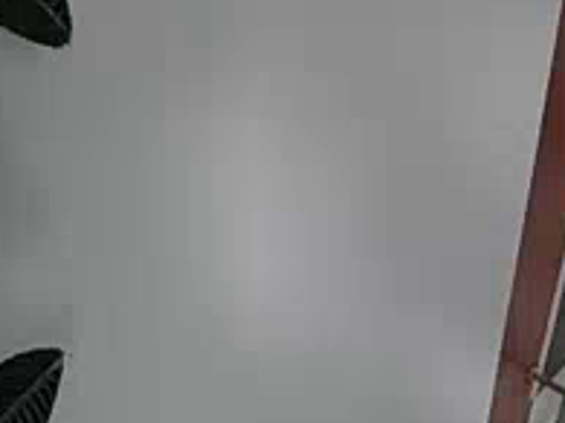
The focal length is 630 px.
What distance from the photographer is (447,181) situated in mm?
363

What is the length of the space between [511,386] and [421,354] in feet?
10.453

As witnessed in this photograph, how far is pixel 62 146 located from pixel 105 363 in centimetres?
8.7

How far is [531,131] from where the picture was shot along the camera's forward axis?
419 millimetres

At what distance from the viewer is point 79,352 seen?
22.6 centimetres

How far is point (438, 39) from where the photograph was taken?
1.000 ft

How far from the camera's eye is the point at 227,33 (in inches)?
8.56

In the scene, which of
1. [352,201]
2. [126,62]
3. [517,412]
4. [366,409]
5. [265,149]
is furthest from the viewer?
[517,412]

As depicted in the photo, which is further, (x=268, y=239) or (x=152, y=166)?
(x=268, y=239)

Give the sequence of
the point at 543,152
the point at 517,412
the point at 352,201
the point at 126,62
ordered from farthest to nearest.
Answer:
1. the point at 517,412
2. the point at 543,152
3. the point at 352,201
4. the point at 126,62

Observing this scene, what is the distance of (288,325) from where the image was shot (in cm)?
30.6

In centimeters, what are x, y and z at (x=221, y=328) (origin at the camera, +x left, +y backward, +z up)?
(2.6, -27.3, -5.0)

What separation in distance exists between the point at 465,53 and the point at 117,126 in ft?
0.664

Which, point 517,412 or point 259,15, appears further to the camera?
point 517,412

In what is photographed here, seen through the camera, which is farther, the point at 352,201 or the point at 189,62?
the point at 352,201

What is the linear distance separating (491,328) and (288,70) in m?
0.340

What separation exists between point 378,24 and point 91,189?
0.143 metres

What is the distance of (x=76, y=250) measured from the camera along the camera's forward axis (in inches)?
8.26

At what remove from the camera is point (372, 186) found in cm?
31.2

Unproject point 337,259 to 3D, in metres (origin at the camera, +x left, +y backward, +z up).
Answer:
(-0.028, -0.314, -0.024)

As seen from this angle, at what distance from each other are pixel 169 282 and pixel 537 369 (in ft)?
11.950

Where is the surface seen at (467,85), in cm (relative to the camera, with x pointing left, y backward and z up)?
(-10.3, -33.9, 7.0)

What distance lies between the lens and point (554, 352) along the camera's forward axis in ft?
11.642
